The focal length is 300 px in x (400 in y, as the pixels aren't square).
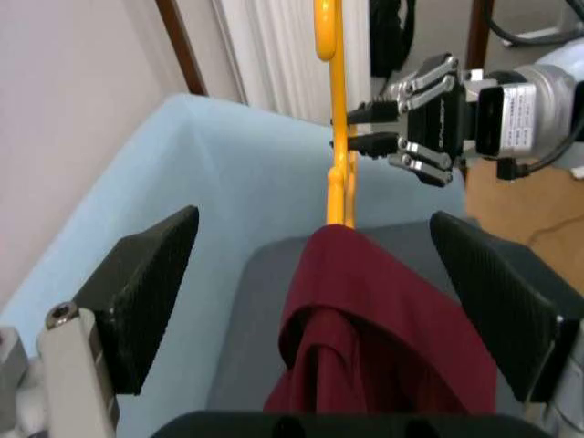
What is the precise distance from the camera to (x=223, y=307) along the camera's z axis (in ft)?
2.444

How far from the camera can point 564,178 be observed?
118.1cm

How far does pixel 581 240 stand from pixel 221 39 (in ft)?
4.593

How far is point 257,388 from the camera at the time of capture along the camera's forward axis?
63.4 centimetres

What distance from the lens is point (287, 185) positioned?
2.441 feet

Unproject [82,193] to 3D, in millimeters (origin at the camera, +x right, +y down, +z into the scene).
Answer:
(-392, -40, 551)

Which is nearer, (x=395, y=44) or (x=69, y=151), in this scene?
(x=69, y=151)

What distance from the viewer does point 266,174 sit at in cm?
73.4

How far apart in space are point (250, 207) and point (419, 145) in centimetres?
57.1

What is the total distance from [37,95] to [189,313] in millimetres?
397

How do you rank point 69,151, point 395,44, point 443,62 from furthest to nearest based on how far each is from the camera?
1. point 395,44
2. point 69,151
3. point 443,62

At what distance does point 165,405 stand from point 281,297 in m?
0.311

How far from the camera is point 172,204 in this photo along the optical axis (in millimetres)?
619

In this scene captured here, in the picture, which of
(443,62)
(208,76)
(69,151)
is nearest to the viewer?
(443,62)

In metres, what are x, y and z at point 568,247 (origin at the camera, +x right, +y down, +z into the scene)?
(0.972, 0.066, 1.023)

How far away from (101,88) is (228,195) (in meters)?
0.326

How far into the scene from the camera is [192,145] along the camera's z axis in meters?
0.688

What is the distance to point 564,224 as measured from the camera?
3.510ft

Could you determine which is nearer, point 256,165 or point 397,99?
point 397,99

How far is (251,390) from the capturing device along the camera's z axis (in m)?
0.637

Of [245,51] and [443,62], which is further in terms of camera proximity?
[245,51]

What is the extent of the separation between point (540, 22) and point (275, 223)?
200.8 centimetres

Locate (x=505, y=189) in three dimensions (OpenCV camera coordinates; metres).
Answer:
(0.896, -0.104, 1.219)
